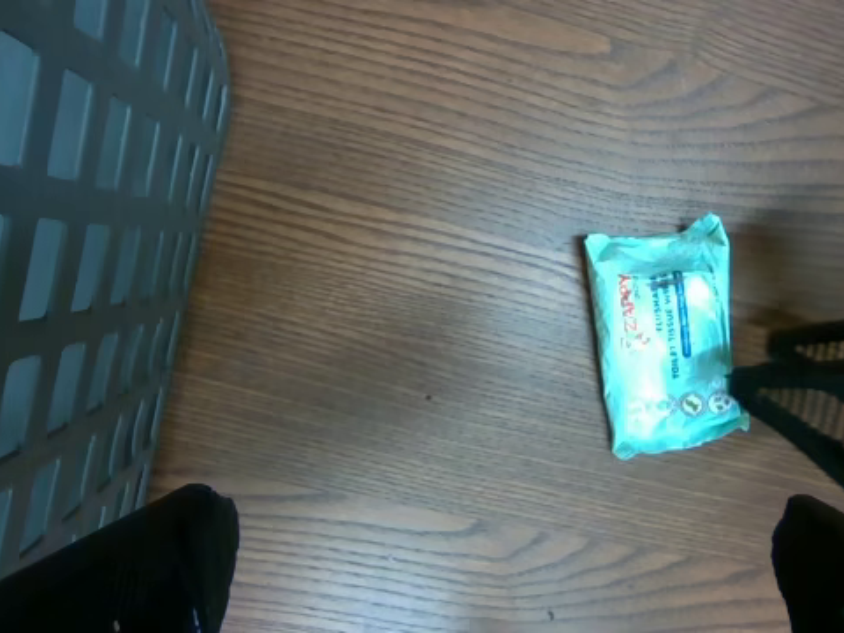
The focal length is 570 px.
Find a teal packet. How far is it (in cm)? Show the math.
Position in the image: (660, 275)
Edge pixels: (656, 235), (682, 447)
Size in the image = √((682 − 656)² + (447 − 235)²) = 214 px
Real size ≈ 12.0 cm
Depth = focal length × real size / size in the image = 570 × 12.0 / 214 = 32.0 cm
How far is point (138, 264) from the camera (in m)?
0.21
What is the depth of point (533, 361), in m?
0.33
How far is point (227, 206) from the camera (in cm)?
30.4
